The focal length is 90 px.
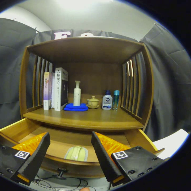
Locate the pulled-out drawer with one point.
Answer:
(71,164)

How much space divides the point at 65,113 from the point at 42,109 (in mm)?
146

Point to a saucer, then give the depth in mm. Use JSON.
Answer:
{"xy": [92, 107], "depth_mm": 522}

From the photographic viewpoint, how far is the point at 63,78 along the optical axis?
0.46m

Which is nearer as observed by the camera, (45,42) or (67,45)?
(45,42)

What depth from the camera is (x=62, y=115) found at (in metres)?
0.36

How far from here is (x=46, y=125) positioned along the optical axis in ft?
1.30

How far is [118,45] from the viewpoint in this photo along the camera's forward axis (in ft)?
1.07

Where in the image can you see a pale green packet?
(76, 153)

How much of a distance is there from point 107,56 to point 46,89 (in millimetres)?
411

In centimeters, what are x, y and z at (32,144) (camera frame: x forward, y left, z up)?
(7.6, 7.8, -7.6)

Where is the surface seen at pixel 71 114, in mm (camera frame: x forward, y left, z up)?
(387, 110, -102)

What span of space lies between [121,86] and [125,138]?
406mm

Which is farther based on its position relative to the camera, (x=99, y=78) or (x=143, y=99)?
(x=99, y=78)

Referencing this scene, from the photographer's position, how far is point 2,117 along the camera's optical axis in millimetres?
439

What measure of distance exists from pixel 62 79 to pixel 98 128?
333mm

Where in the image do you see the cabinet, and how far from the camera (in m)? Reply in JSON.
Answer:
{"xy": [87, 50], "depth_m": 0.399}

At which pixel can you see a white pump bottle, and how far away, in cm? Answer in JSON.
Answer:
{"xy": [77, 94], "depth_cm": 50.8}

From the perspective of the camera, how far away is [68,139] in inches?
12.38

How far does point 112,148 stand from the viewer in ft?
0.30

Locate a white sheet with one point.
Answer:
(172,143)

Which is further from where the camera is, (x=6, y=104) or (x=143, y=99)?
(x=6, y=104)

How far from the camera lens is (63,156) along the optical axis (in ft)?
0.66
